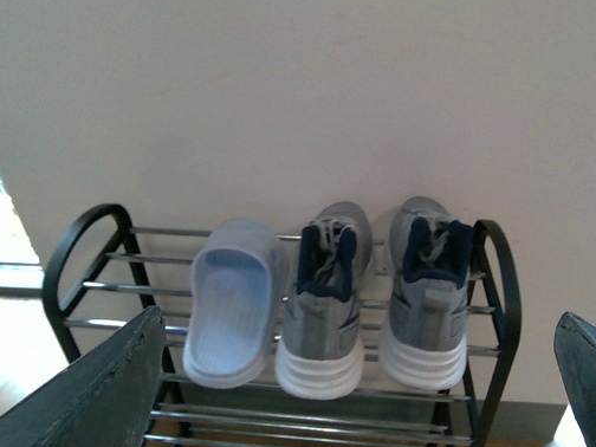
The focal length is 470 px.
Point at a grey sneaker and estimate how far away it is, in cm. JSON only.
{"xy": [422, 339], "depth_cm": 42.6}
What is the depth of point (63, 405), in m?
0.070
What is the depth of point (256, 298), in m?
0.492
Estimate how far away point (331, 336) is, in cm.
44.3
